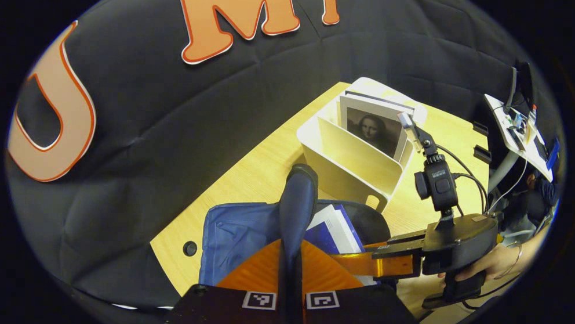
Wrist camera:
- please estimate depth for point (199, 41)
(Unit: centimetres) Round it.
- 25 cm
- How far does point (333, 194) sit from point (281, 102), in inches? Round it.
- 15 in
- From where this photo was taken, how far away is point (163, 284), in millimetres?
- 389 mm
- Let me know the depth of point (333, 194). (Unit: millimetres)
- 469 mm
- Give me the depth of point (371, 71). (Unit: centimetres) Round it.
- 96 cm
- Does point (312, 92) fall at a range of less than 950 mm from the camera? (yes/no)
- yes
